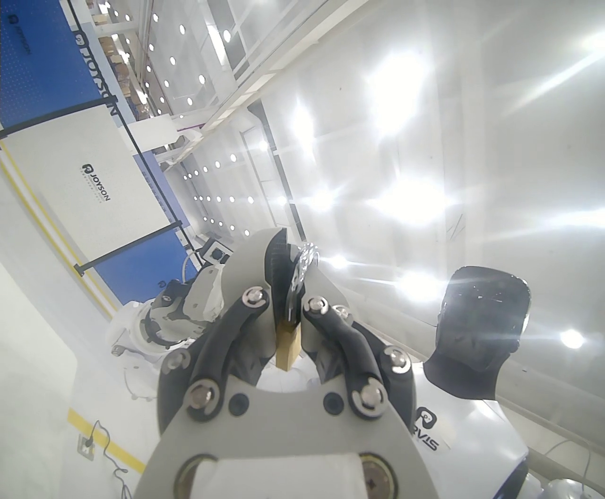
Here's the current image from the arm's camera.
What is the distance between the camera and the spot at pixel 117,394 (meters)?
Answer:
1.794 meters, roughly.
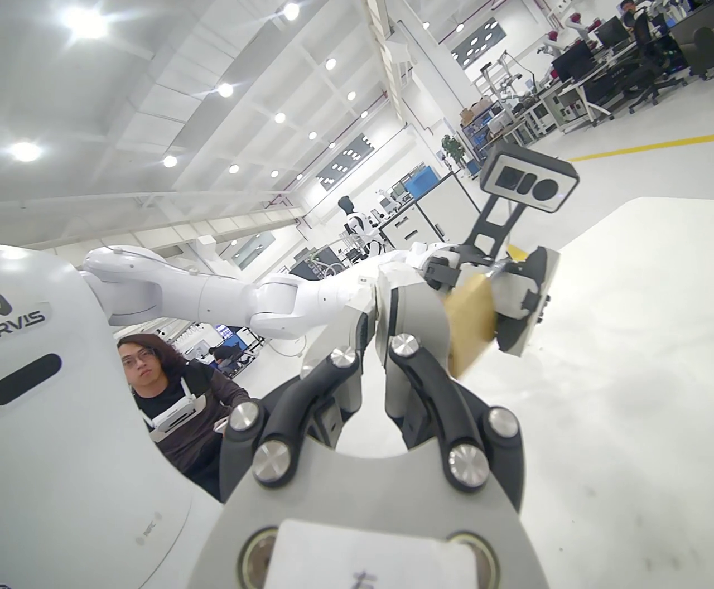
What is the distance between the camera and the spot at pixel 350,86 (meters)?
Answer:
5.176 meters, roughly.
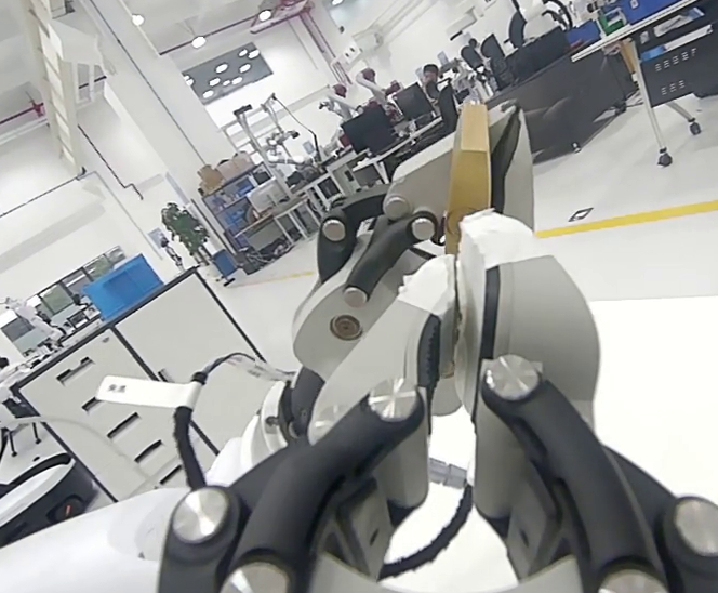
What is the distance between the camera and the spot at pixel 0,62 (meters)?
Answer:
5.092 meters, roughly.
